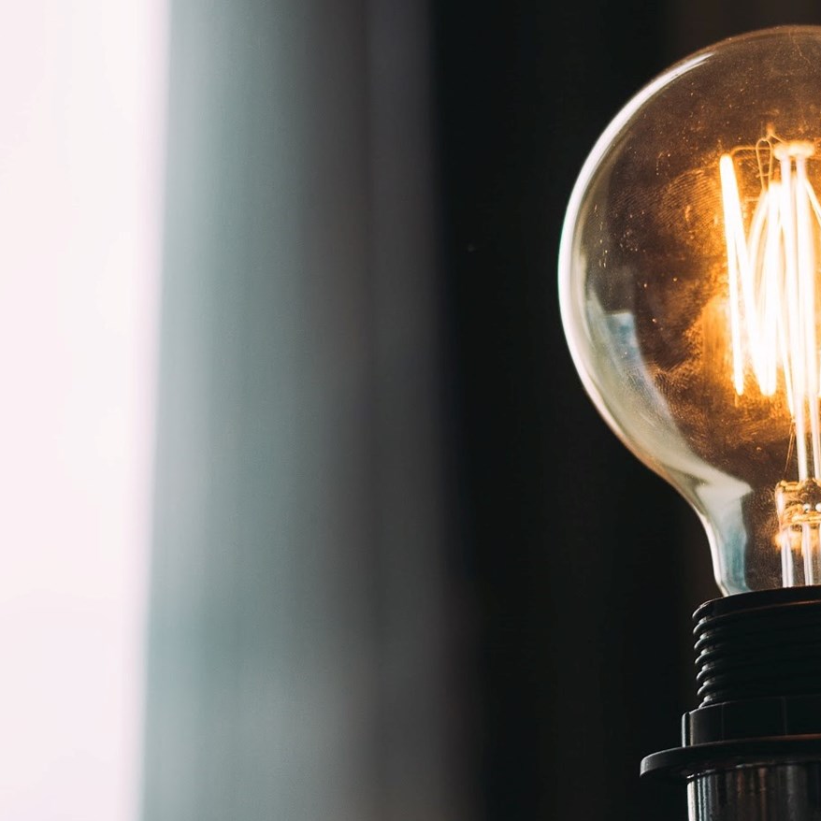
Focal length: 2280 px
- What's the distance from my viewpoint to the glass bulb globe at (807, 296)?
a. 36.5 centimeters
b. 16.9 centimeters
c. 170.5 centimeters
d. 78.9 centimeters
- a
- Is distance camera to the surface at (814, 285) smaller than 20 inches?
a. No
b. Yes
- b
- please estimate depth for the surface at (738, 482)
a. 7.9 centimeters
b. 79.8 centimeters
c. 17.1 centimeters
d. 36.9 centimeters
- d
